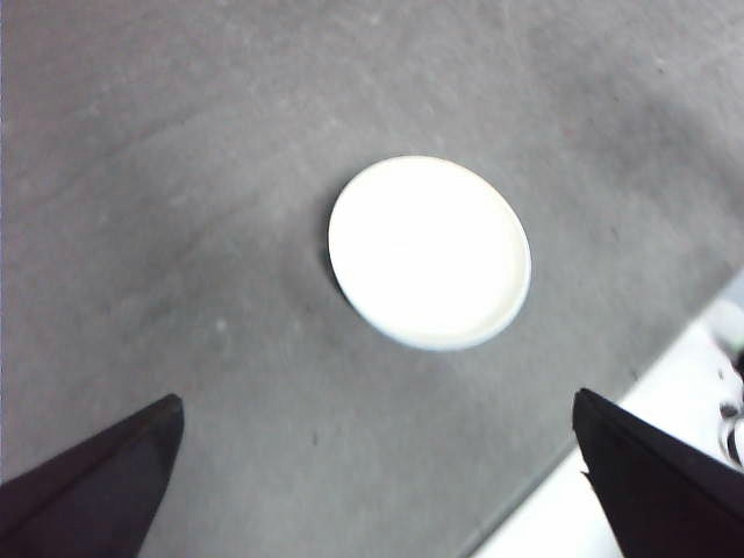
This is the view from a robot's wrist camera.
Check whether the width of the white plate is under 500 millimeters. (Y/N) Y
